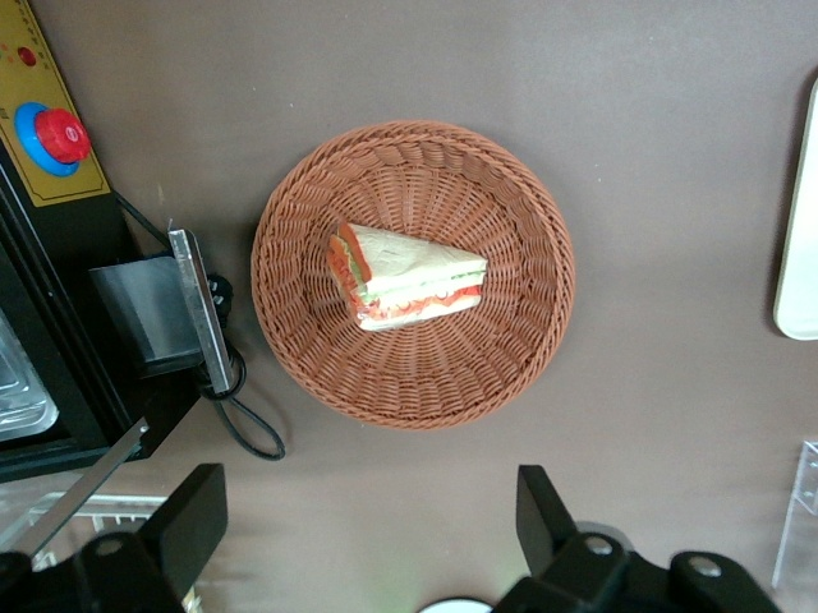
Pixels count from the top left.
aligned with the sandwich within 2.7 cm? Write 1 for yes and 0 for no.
0
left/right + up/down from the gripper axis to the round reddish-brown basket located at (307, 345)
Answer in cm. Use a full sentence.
To line the gripper up with the round reddish-brown basket located at (307, 345) in its own frame, it should move 9.2 cm left and 3.6 cm down.
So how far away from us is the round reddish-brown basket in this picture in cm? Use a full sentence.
The round reddish-brown basket has a depth from the camera of 50.2 cm.
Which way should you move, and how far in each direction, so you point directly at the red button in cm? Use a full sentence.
The lateral and vertical move bringing the gripper in line with the red button is 27.0 cm left and 15.3 cm up.
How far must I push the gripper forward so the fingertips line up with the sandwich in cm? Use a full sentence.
The approach-axis offset between the TCP and the sandwich is 23.6 cm.
